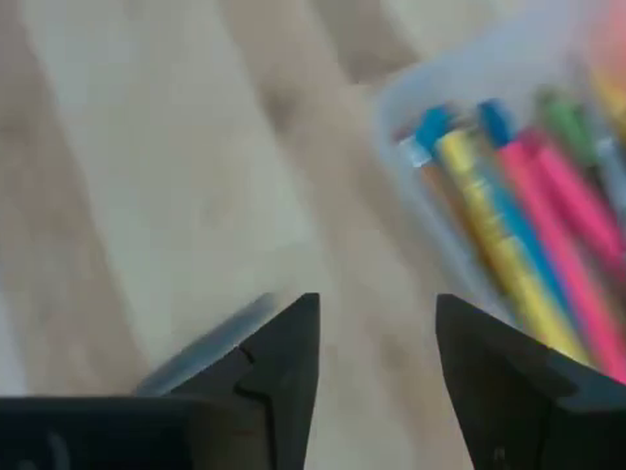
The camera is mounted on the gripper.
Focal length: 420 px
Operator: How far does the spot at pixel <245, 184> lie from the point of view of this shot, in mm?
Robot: That's 194 mm.
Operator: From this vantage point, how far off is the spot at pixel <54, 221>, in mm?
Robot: It's 192 mm away.
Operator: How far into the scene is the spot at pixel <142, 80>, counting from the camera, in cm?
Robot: Looks like 21 cm.
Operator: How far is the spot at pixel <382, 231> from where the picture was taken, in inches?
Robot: Approximately 7 in.
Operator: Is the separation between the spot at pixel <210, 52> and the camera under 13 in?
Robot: yep
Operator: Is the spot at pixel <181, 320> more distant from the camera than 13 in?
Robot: nope
